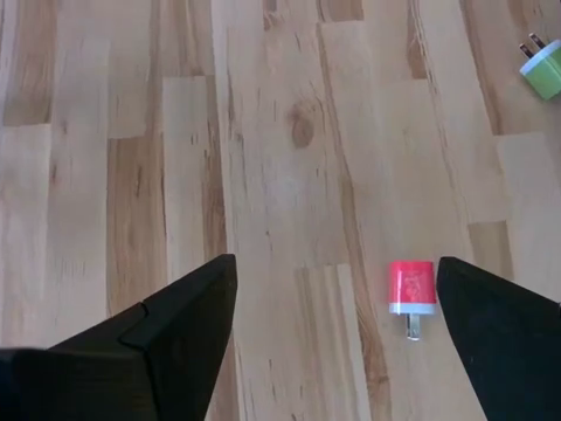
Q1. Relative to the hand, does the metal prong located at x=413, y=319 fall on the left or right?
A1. Right

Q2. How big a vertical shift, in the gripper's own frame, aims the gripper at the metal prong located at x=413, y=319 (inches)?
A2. Down by 4.0 inches

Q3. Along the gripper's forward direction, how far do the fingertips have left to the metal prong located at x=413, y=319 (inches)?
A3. Approx. 4.8 inches

